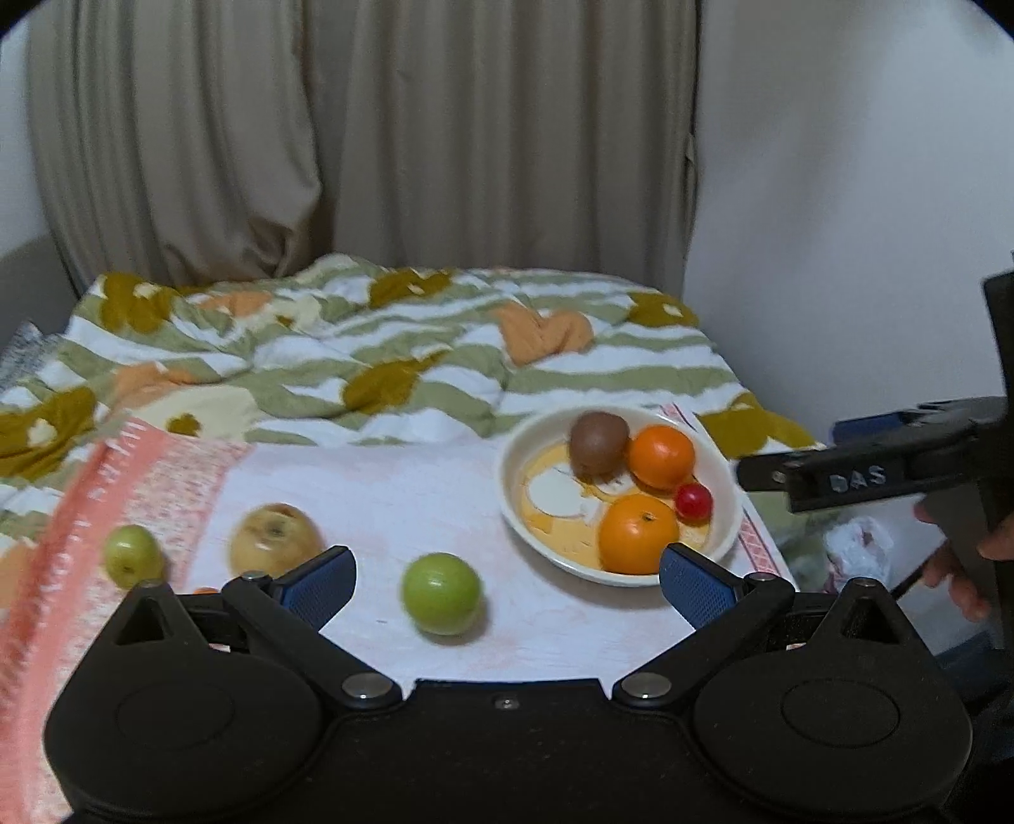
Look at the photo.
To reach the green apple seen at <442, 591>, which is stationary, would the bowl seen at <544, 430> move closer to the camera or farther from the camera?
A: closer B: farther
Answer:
A: closer
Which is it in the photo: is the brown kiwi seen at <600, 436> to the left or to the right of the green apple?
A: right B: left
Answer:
A: right
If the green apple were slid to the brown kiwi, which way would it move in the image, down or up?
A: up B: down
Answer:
A: up
